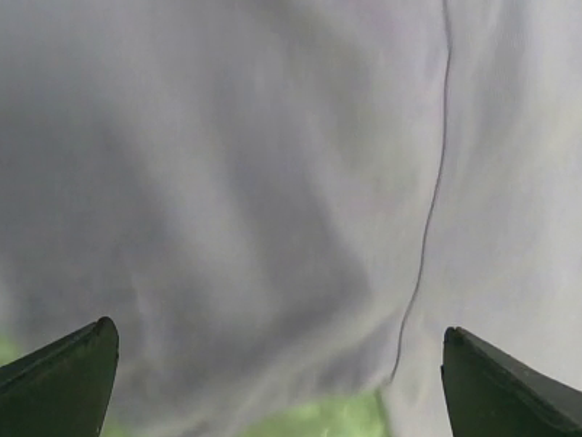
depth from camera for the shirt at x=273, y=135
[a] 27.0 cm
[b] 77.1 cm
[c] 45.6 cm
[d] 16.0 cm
d
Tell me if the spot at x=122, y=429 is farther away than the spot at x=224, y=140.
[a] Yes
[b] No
a
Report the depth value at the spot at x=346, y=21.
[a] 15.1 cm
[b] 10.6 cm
a
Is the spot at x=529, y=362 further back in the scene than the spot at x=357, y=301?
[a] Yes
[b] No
a
